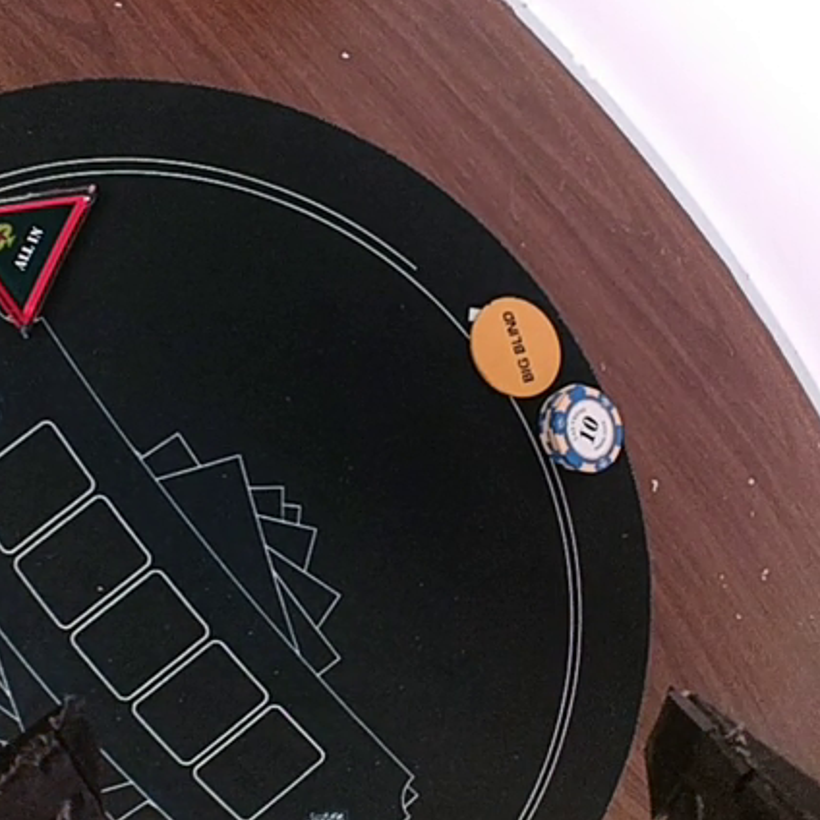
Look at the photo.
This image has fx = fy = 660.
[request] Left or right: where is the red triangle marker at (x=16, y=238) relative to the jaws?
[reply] Left
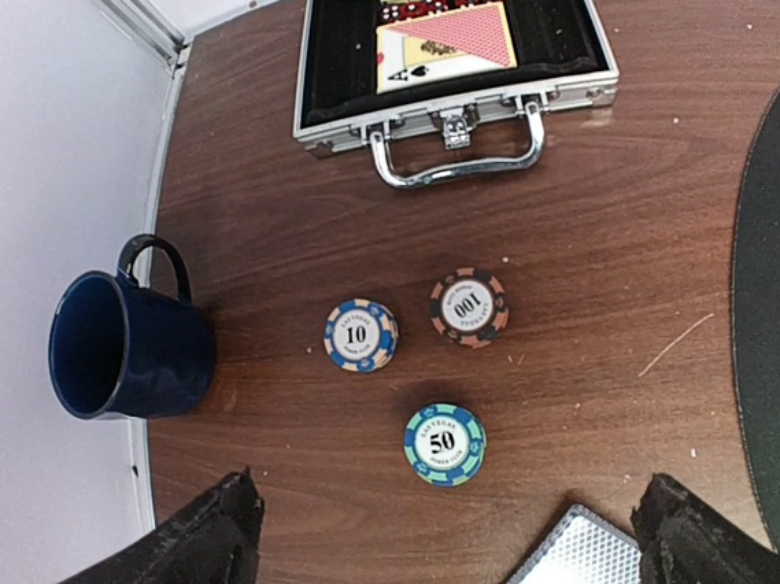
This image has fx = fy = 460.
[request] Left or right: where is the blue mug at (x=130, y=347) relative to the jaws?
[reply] Left
